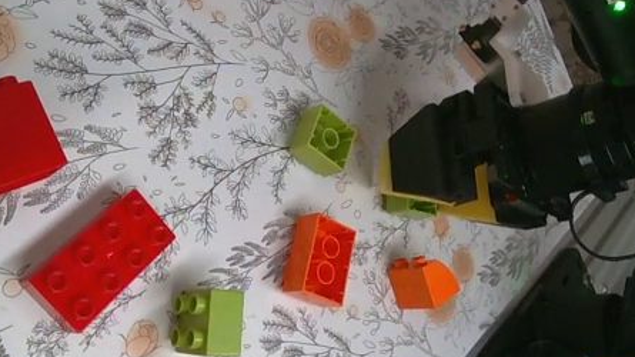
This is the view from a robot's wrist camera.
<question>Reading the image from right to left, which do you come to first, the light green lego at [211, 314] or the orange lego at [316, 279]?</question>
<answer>The orange lego</answer>
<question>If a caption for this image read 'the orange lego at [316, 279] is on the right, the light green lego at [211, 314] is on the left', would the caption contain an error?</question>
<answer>No</answer>
